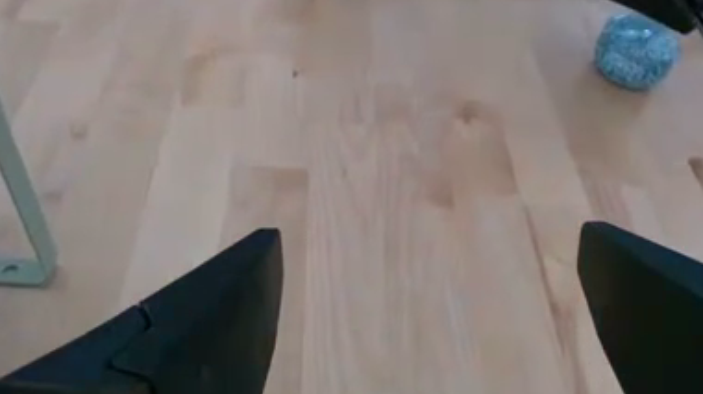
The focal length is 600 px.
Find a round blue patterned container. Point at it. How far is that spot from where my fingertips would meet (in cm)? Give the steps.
Where the fingertips would meet: pixel (427, 245), depth ≈ 11.0 cm
Round blue patterned container: pixel (635, 43), depth ≈ 47.8 cm
Ahead = object depth - fingertip depth = 47.8 - 11.0 = 36.8 cm
Right of the fingertips ≈ 20.1 cm
Down from the fingertips ≈ -9.7 cm
Distance = sqrt(ahead^2 + right^2 + down^2) = sqrt(36.8^2 + 20.1^2 + (-9.7)^2) = 43.0 cm
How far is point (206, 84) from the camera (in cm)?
42.3
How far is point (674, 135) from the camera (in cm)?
46.3
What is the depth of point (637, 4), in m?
0.43
